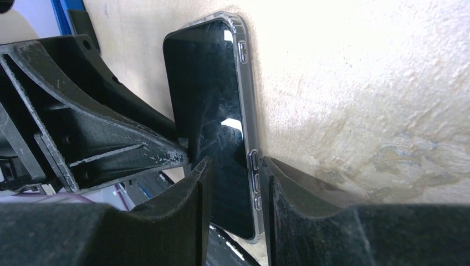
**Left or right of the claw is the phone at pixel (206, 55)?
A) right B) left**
B) left

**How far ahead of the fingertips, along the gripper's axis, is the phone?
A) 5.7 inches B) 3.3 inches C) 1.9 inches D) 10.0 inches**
C) 1.9 inches

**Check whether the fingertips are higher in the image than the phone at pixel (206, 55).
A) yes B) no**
B) no

